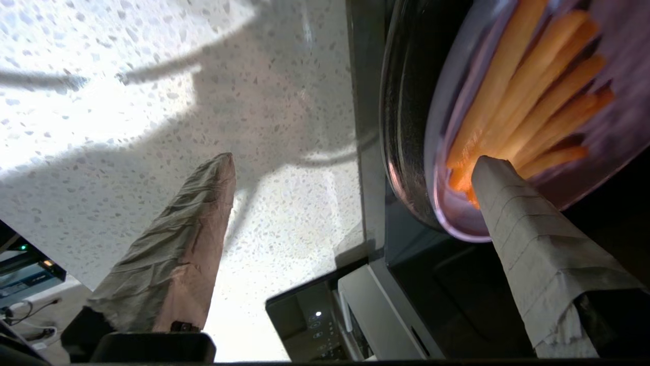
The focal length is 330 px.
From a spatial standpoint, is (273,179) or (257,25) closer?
(257,25)

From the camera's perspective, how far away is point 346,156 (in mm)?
241

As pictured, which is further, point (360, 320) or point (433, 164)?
point (360, 320)

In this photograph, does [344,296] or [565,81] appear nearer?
[565,81]

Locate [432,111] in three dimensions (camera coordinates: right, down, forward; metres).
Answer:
(0.042, -0.029, 0.129)

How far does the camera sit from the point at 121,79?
15.4cm

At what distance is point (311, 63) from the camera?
185mm

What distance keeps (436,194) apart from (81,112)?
0.173 m

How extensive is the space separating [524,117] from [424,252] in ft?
0.411

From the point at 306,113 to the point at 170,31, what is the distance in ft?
0.276

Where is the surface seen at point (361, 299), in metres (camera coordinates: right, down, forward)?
(0.031, 0.096, 0.279)

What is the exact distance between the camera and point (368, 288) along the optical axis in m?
0.283

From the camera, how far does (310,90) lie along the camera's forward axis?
195mm

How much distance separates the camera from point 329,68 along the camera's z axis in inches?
7.51

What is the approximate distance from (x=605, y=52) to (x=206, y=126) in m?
0.205

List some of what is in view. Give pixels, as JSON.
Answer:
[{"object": "glass turntable", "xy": [406, 102]}]

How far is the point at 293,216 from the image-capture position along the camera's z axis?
0.260 m

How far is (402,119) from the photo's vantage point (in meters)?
0.133
